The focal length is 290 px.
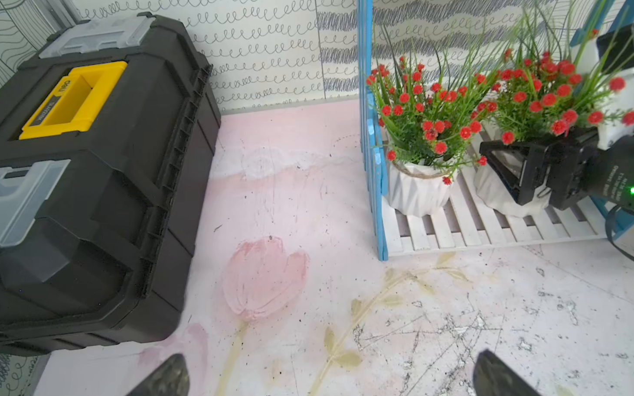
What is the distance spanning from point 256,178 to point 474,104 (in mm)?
329

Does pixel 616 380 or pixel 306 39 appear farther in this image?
pixel 306 39

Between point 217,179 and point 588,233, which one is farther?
point 217,179

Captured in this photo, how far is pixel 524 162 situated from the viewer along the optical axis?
0.274m

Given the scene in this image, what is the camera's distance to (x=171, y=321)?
1.098ft

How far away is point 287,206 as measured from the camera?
43.7 cm

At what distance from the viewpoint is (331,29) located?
51.3 cm

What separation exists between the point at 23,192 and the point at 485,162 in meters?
0.440

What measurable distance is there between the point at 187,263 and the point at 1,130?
21.8 centimetres

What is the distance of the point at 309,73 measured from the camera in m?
0.571

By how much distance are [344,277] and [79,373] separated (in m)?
0.312

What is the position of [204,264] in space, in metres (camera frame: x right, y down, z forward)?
(-0.149, 0.083, 0.395)

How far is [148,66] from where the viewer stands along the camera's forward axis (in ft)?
1.205

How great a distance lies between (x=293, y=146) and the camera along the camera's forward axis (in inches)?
20.26

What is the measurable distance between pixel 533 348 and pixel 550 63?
0.261 m

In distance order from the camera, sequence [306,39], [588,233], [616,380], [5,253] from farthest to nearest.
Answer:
[306,39]
[588,233]
[616,380]
[5,253]

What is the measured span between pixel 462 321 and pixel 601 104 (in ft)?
0.761

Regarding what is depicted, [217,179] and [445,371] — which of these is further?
[217,179]

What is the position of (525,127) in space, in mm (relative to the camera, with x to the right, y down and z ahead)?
(198, -63, 268)

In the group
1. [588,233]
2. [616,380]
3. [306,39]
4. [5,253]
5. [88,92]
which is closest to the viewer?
[5,253]

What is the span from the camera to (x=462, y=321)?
30.9 cm

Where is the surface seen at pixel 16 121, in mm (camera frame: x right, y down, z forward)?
(-306, -73, 316)

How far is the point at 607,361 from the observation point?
0.881 feet
